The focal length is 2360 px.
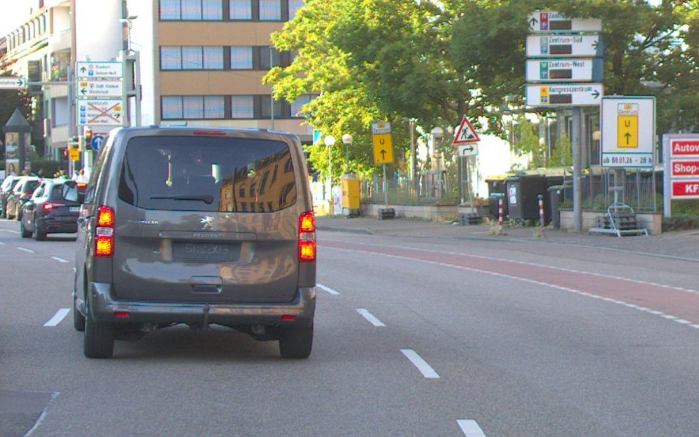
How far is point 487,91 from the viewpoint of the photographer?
6442cm

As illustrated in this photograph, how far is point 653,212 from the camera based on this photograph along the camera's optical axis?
5238 cm

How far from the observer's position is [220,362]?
714 inches

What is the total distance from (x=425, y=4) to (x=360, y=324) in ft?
152

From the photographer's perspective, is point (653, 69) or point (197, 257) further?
point (653, 69)

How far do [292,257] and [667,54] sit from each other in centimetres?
3907

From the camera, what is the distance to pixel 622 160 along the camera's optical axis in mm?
58381

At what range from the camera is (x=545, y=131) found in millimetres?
66547

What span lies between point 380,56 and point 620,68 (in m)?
18.3

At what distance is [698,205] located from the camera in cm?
5208

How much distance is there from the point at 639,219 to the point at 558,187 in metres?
2.15

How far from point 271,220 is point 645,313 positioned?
23.4 ft

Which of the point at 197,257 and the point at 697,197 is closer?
the point at 197,257

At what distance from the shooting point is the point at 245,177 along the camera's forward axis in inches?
720

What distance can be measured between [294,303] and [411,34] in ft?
165

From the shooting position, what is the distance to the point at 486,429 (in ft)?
45.2

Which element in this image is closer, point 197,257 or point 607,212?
point 197,257

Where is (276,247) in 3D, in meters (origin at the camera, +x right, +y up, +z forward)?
(-0.57, -0.23, 18.35)

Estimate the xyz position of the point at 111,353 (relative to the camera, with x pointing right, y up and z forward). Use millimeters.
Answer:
(-1886, -1059, 18743)

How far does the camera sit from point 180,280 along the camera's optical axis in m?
18.3

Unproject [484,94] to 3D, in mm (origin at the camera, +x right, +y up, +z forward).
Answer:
(4056, 3697, 70687)
